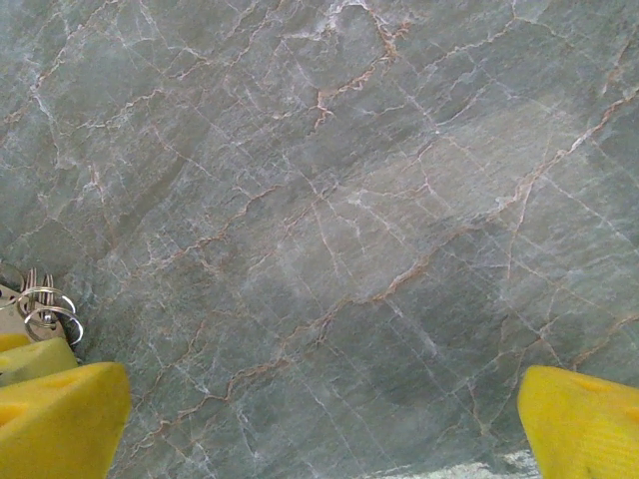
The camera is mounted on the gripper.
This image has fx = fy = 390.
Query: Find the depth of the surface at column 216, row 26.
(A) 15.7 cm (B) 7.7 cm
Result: (A)
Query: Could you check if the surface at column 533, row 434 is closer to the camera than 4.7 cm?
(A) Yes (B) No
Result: (B)
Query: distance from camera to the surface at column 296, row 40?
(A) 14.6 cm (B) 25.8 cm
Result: (A)
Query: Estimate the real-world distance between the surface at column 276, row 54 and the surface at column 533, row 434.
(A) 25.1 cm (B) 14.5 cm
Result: (B)
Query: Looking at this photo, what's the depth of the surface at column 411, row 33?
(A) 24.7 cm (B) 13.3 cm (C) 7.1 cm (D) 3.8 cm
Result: (B)
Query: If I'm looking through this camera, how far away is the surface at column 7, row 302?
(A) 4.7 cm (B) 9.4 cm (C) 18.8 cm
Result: (C)
